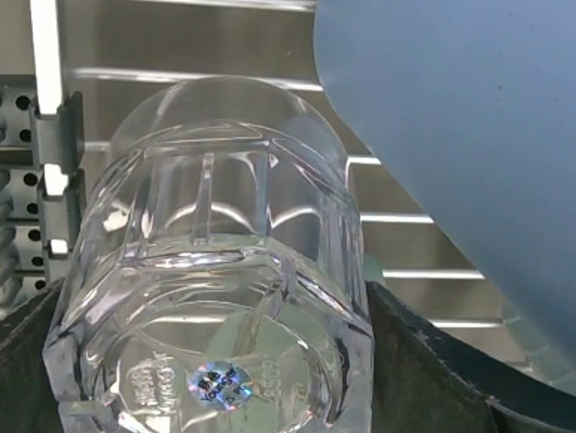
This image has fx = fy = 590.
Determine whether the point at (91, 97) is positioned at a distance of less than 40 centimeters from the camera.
yes

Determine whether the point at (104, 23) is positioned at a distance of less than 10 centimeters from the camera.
no

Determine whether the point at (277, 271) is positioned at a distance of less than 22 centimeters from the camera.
yes

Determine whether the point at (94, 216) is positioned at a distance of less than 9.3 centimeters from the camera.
no

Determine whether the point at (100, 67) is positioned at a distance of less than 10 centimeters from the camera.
no

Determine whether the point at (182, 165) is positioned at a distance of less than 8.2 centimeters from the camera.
no

